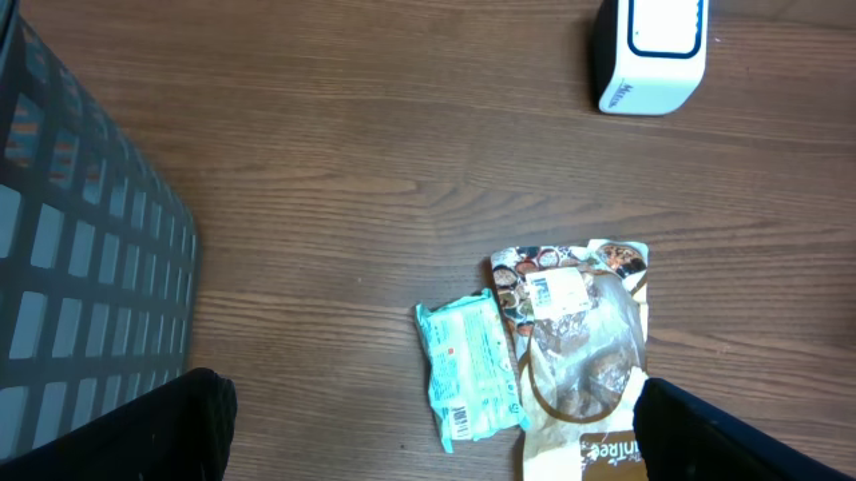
> What sideways direction in this view does the teal snack packet need to be moved for it to be in line with the gripper?
Left
> Does shifting the gripper rightward move it toward the barcode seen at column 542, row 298?
Yes
> is the barcode down or up from the teal snack packet in the photo? one word answer
Up
